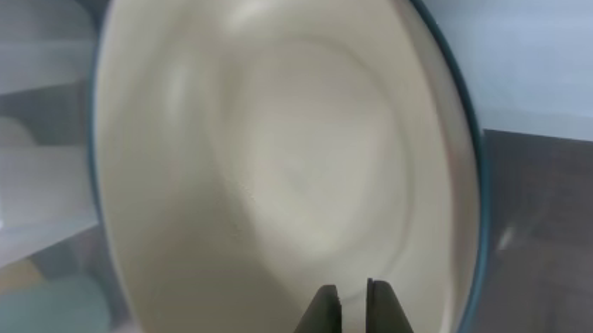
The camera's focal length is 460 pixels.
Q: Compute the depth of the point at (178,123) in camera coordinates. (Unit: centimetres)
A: 24.7
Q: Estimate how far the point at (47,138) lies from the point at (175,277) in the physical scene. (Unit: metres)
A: 0.105
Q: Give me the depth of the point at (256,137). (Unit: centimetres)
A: 23.0
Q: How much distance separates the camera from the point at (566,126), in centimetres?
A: 15.3
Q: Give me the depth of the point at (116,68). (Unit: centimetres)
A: 22.9
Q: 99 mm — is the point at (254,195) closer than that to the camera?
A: No.
